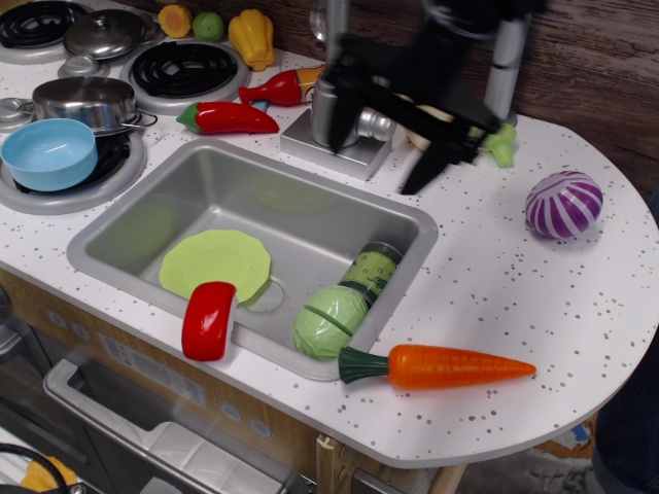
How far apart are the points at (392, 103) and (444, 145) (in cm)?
3.7
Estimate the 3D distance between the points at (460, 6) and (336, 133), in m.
0.10
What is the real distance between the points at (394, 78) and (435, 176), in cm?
6.2
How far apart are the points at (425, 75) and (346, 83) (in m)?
0.04
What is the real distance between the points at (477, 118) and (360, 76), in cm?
6.7
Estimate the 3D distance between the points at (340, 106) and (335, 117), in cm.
0.9
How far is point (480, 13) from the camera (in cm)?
28.3
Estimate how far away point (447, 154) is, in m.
0.34
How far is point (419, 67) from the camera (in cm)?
31.7
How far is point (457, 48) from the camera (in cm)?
30.2
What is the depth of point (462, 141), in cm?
34.0
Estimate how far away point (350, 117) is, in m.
0.35
